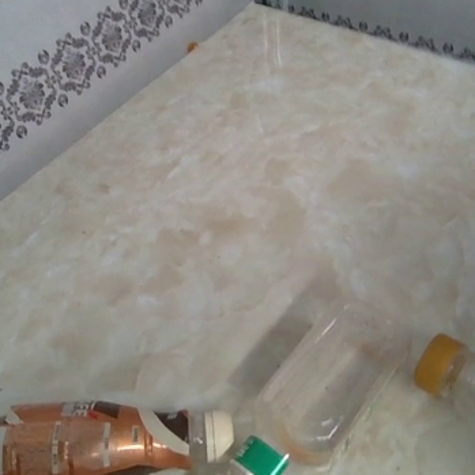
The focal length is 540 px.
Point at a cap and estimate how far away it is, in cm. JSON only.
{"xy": [438, 359], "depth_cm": 33.6}
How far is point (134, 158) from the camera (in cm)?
57.5
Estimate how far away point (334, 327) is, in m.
0.41
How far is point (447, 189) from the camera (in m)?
0.49
